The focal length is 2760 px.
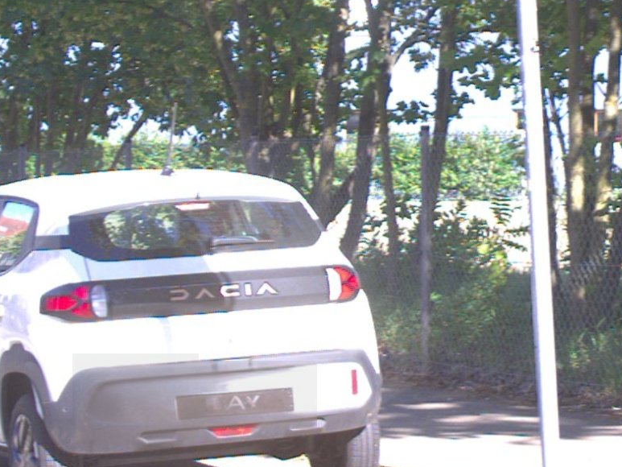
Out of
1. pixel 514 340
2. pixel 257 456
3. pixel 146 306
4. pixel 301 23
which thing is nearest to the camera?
pixel 146 306

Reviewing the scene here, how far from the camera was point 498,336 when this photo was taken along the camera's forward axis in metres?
17.5

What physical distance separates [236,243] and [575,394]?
3.72m

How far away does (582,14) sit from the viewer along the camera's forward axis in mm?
19422

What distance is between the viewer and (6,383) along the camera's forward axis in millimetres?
12344

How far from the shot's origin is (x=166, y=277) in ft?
37.7

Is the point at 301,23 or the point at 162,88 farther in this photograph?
the point at 162,88

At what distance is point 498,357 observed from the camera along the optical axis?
17.3m

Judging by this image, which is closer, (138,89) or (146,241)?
(146,241)

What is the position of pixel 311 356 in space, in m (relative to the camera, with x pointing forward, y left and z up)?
(11.60, 0.00, -0.51)

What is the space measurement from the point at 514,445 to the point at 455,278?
6.69 meters

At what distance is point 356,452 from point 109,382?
135 centimetres

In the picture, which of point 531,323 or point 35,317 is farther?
point 531,323

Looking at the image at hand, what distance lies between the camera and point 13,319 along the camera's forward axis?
12182mm

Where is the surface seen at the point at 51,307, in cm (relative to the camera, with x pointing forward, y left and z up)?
(1161, 109, -31)

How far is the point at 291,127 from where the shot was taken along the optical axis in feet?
73.7

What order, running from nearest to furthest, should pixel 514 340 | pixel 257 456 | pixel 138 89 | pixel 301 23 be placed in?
1. pixel 257 456
2. pixel 514 340
3. pixel 301 23
4. pixel 138 89

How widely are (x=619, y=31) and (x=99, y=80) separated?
350 inches

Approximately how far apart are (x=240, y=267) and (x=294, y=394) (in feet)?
1.98

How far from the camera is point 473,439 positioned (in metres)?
14.1

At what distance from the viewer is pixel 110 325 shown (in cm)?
1144

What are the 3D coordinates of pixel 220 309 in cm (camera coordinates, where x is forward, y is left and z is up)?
(1148, 38, -31)

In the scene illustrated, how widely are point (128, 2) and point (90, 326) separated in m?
12.3
